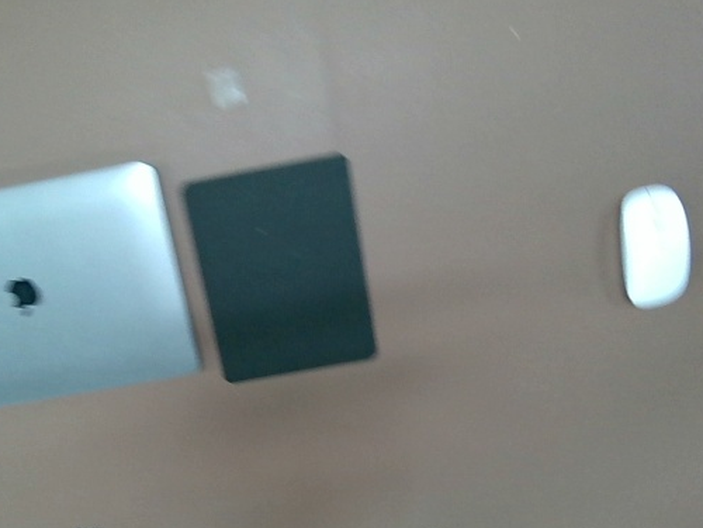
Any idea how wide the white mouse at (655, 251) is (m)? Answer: 0.065
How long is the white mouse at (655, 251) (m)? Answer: 0.121
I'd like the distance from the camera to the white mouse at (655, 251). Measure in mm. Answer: 530
